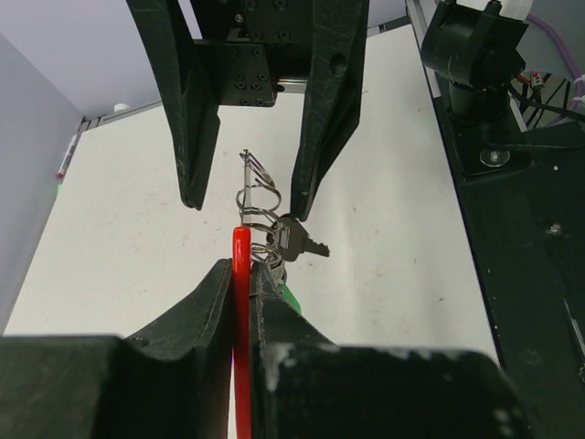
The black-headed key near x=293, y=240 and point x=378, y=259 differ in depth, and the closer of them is the black-headed key near x=293, y=240.
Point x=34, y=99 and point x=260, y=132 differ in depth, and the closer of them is point x=260, y=132.
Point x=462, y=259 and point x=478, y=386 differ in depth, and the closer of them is point x=478, y=386.
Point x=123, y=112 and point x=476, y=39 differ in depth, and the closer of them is point x=476, y=39.
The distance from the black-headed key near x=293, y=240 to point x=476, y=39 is 0.30 meters.
